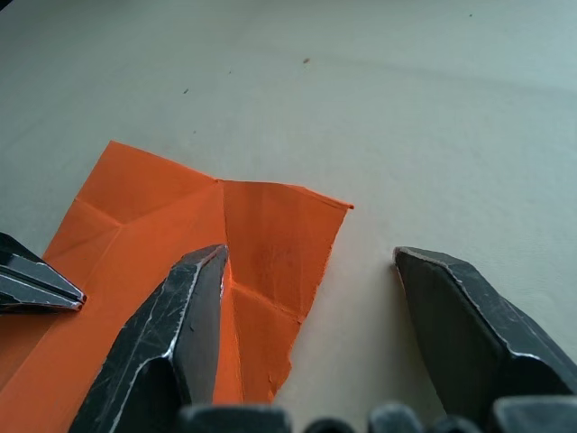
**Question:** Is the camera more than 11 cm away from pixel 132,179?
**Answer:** yep

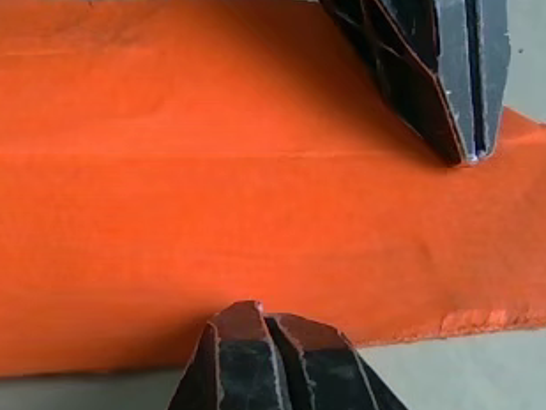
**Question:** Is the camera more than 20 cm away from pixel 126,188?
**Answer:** nope

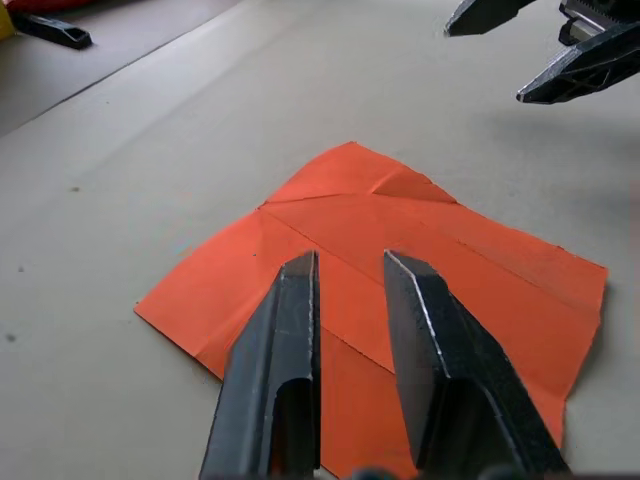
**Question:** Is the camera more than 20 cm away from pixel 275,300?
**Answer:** nope

